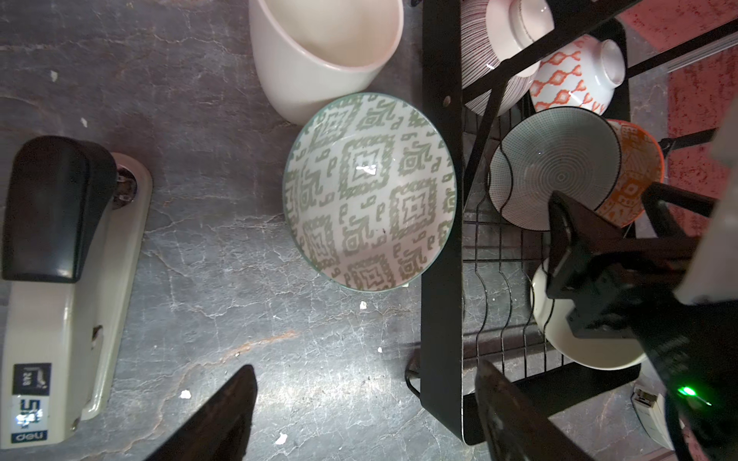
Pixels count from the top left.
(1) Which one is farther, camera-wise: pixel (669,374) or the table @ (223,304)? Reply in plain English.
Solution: The table @ (223,304) is the more distant one.
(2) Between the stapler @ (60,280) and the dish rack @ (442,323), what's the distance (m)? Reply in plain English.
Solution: Best guess: 0.228 m.
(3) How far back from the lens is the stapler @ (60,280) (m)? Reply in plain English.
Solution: Roughly 0.123 m from the viewpoint.
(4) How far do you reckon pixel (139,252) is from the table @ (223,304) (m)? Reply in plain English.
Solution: I get 0.063 m.
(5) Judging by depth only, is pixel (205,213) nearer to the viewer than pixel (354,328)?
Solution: Yes
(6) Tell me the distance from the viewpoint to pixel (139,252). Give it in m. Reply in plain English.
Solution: Estimated at 0.174 m.
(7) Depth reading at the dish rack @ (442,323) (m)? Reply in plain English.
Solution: 0.208 m, roughly.
